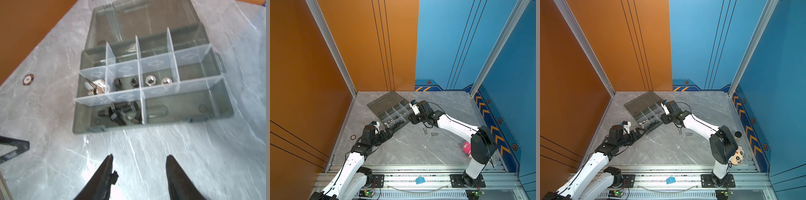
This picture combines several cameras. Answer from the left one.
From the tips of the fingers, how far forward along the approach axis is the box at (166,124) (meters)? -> 0.116 m
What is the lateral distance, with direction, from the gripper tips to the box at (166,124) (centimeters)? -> 5.7 cm right
